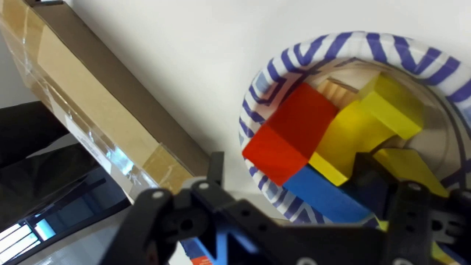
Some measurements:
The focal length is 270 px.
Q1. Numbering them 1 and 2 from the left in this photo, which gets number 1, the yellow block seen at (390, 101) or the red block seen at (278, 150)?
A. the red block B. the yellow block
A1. A

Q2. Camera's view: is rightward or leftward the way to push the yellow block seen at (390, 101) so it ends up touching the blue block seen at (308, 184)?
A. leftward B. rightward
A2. A

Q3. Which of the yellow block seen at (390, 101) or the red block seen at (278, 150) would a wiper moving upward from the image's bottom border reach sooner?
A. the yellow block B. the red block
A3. B

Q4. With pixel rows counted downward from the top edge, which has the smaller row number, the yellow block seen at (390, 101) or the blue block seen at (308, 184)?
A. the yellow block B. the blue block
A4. A

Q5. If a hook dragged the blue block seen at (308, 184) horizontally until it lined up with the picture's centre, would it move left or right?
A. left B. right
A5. A

